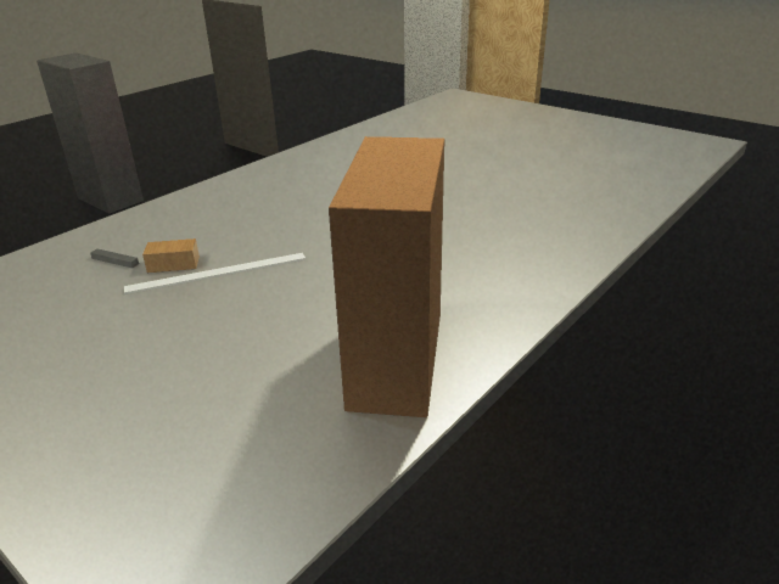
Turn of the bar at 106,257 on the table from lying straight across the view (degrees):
23
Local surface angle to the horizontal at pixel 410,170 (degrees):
0
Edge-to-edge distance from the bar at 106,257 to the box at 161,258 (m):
0.018
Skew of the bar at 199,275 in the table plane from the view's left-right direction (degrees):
20
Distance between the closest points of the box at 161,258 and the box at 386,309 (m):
0.297
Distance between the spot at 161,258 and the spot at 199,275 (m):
0.064
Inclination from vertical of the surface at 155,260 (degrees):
0
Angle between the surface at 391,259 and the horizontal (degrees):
90
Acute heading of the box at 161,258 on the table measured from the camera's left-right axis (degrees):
7
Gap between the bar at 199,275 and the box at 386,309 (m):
0.184
